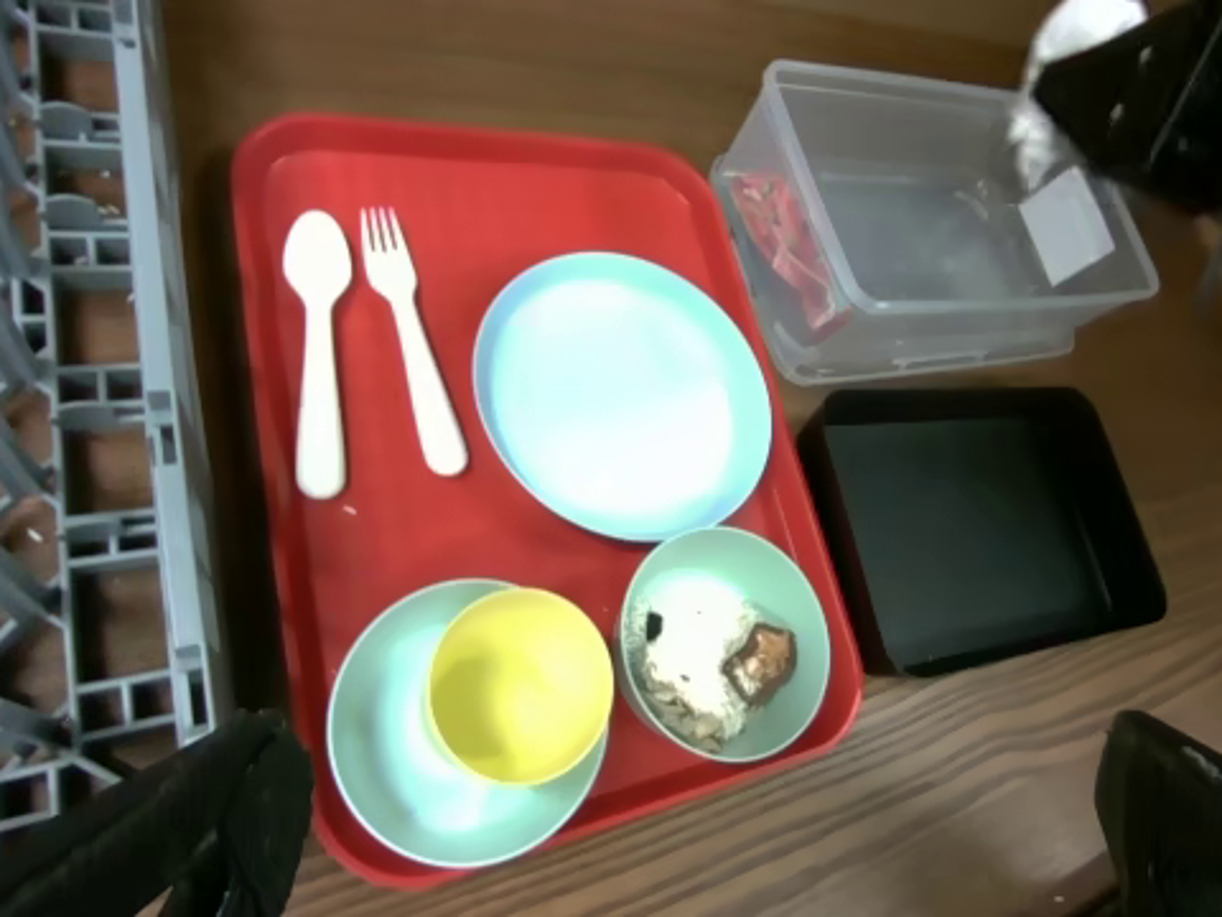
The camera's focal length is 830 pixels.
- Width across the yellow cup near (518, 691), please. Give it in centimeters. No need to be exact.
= 7
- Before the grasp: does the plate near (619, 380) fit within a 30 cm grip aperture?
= yes
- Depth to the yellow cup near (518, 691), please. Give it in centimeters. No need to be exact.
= 34
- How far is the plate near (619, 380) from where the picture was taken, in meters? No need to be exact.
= 0.50
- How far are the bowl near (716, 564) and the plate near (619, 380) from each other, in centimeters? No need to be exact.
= 13
